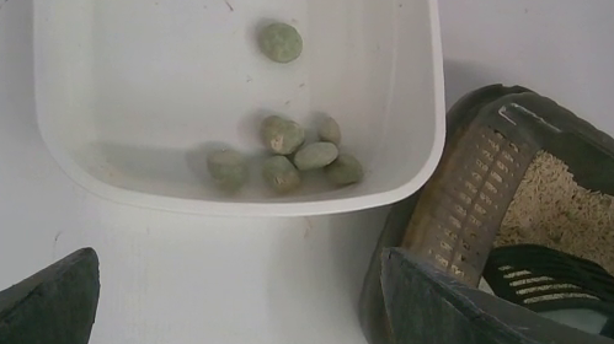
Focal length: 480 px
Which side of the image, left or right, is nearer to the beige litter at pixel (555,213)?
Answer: right
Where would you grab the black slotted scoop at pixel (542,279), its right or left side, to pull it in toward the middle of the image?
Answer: left
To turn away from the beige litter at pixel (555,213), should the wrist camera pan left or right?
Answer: left
